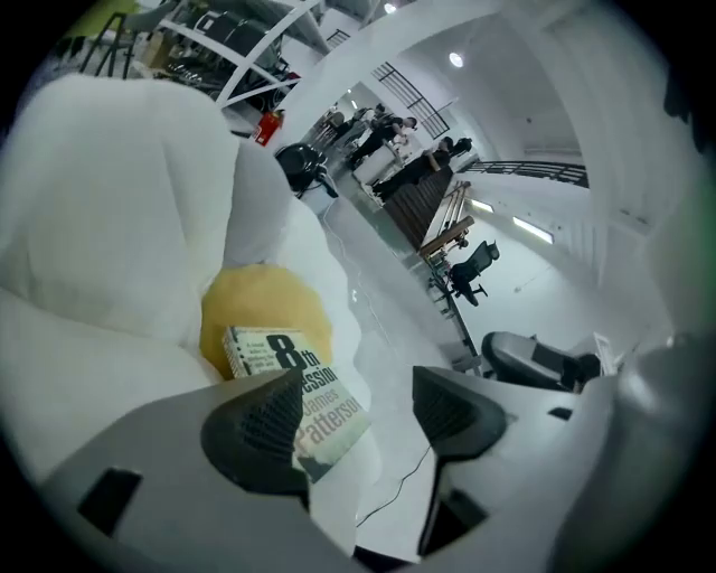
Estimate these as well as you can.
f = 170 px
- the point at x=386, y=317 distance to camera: 5 feet
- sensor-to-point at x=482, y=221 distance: 14 feet
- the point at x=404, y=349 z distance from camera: 5 feet
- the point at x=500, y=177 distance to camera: 10 feet
